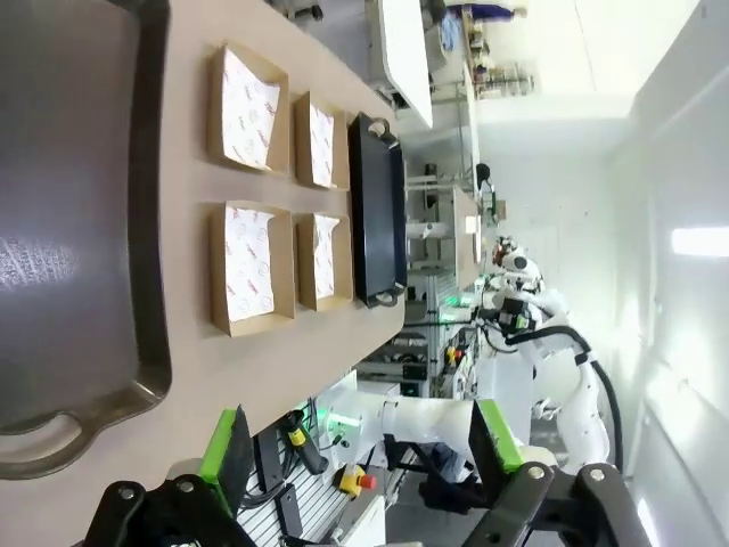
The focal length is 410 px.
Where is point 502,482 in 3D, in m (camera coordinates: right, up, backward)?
(0.037, -0.055, -0.098)

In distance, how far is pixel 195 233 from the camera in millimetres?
405

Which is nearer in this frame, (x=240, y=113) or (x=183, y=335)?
(x=183, y=335)

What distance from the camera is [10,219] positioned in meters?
0.212

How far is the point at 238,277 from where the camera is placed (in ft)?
1.547

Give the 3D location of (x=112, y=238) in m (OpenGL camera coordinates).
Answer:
(-0.212, 0.034, -0.303)

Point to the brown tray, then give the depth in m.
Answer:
[70, 228], 0.262 m

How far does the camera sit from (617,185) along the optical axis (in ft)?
12.803

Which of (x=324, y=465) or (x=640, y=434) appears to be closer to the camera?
(x=324, y=465)

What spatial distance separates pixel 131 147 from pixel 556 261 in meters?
4.655

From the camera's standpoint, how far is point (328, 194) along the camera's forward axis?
2.263 ft

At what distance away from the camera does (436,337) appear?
8.143ft

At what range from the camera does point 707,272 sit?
2201mm

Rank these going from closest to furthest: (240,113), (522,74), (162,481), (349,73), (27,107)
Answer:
1. (27,107)
2. (162,481)
3. (240,113)
4. (349,73)
5. (522,74)

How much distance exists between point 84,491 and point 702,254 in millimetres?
3395

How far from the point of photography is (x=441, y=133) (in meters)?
4.104

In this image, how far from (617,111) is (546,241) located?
168.6cm

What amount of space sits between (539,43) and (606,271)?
266.4cm
